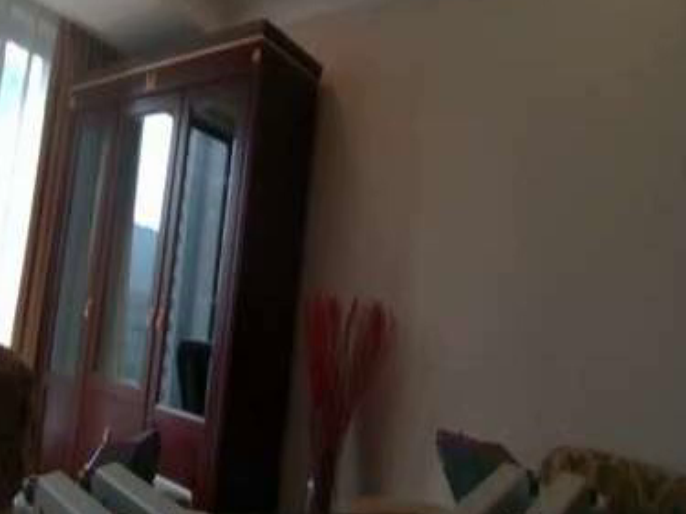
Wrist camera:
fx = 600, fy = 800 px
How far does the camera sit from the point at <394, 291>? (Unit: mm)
about 2451 mm
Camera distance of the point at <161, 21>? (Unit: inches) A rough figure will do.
about 127 in
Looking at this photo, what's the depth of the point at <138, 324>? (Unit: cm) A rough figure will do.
about 272 cm
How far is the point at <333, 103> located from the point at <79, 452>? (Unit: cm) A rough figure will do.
about 173 cm
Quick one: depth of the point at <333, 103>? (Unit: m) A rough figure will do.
about 2.75 m
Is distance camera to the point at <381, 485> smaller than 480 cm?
yes
